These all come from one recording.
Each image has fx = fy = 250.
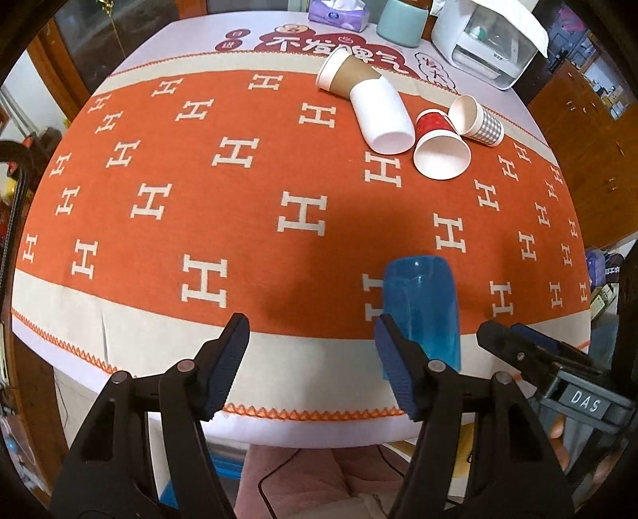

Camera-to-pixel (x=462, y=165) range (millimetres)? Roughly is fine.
Approximately 251 mm
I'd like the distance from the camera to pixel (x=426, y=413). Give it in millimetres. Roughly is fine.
Approximately 58 mm
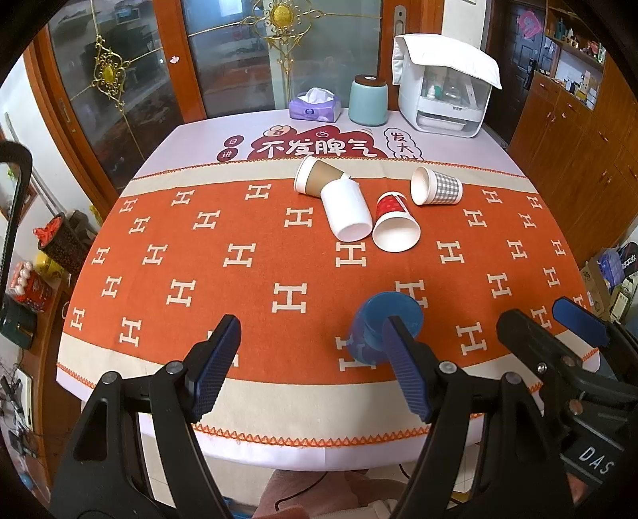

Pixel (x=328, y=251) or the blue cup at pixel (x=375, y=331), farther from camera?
Pixel (x=328, y=251)
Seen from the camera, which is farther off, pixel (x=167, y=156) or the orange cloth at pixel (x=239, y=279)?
Pixel (x=167, y=156)
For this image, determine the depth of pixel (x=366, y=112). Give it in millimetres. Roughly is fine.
Approximately 594 mm
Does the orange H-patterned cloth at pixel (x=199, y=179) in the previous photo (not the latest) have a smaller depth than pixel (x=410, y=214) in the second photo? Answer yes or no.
Yes
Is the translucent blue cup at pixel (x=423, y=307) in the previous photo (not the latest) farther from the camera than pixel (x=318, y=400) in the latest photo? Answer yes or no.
No
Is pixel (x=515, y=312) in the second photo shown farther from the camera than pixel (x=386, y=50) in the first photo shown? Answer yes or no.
No
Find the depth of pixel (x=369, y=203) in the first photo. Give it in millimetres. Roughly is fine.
Approximately 260 mm
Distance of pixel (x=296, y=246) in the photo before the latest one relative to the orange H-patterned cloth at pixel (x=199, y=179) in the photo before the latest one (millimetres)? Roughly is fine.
Approximately 134 mm
